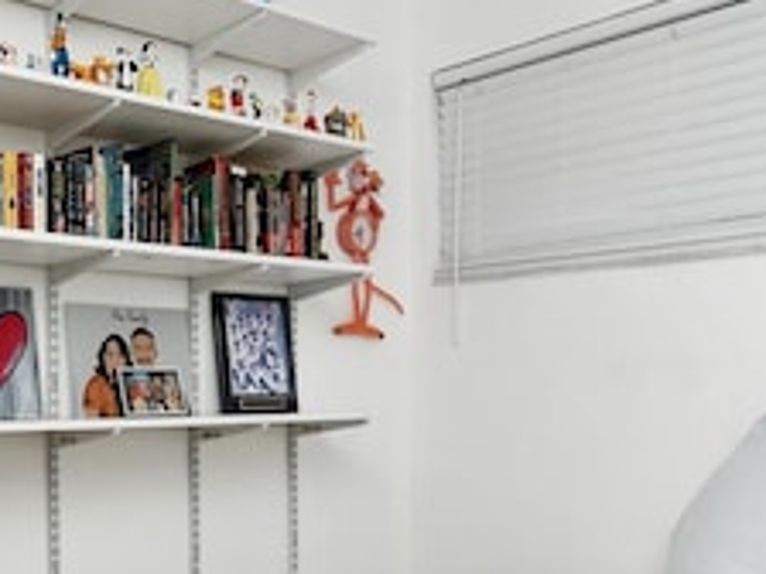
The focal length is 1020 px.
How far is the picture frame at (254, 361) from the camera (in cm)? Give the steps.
Edges: (250, 294), (258, 414)
Real size: about 30.7 cm
Apparent size = sqrt((258 - 250)^2 + (414 - 294)^2) = 120 px
Depth = focal length * real size / apparent size = 1020 * 30.7 / 120 = 260.9 cm
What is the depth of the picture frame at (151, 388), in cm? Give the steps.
Edges: (123, 391), (185, 391)
Real size: about 14.4 cm
Apparent size = 185 - 123 = 62 px
Depth = focal length * real size / apparent size = 1020 * 14.4 / 62 = 236.9 cm
